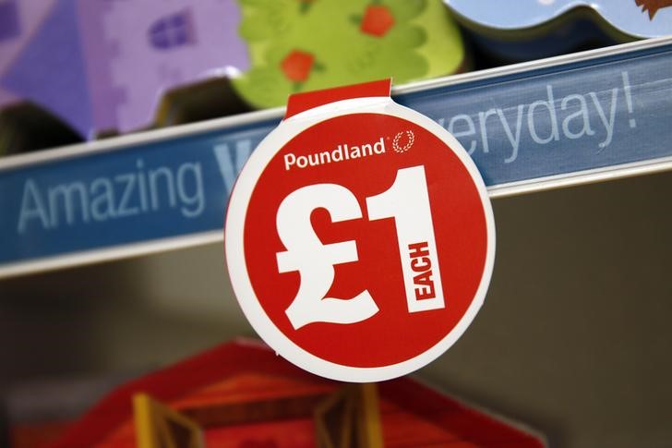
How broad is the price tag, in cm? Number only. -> 8.4
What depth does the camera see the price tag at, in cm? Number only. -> 38.8
